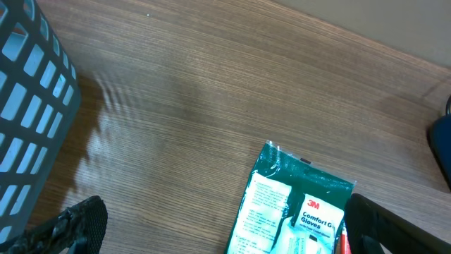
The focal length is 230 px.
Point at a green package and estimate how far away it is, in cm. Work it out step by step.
Location: (289, 221)
Edge pixels: (243, 195), (341, 227)
Apparent size = √((341 - 243)² + (227 - 195)²) = 103 px
Real size ≈ 13.3 cm
Depth = focal length · real size / apparent size = 230 · 13.3 / 103 = 29.7 cm
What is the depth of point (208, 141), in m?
0.307
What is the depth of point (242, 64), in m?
0.349
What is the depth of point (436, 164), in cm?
35.8
